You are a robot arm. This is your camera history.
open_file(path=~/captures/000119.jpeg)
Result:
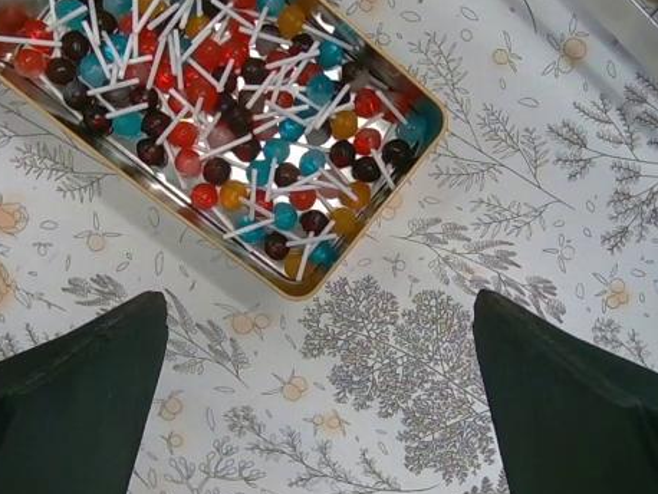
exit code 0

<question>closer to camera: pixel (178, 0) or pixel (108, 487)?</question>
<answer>Pixel (108, 487).</answer>
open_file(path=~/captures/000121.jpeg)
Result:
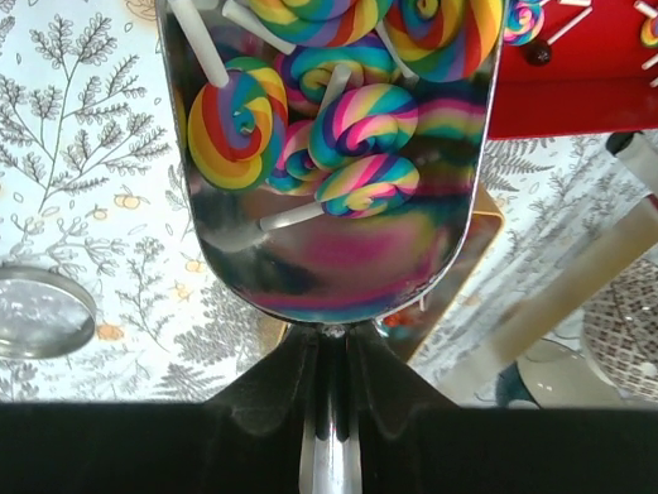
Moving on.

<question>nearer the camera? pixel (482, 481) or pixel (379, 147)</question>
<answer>Pixel (482, 481).</answer>
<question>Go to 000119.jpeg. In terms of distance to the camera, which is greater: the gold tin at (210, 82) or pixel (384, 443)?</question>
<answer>Pixel (384, 443).</answer>
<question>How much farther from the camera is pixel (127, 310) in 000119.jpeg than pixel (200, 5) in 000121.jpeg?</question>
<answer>4.4 cm.</answer>
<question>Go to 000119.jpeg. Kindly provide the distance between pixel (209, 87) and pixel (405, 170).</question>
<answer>10.8 cm.</answer>
